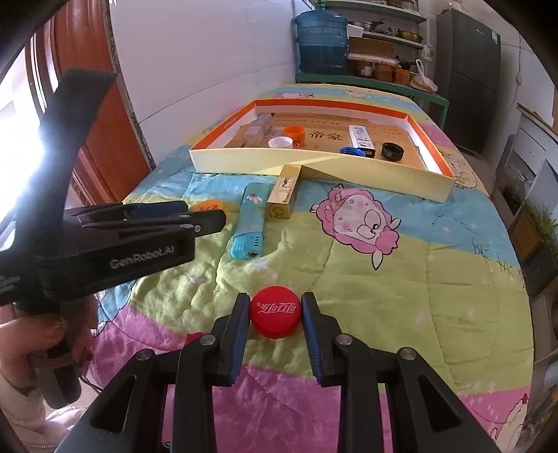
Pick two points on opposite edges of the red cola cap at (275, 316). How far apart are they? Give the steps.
True size ≈ 3.1 cm
Edges: (274, 285), (276, 339)
Apparent size = √((276 - 274)² + (339 - 285)²) = 54 px
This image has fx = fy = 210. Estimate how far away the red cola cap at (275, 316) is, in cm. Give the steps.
Depth = focal length × true size / apparent size = 210 × 3.1 / 54 = 12.1 cm
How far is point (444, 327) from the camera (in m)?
0.105
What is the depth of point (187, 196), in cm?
21.5
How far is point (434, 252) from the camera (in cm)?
14.4
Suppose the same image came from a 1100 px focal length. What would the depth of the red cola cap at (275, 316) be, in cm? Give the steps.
Depth = focal length × true size / apparent size = 1100 × 3.1 / 54 = 63.1 cm
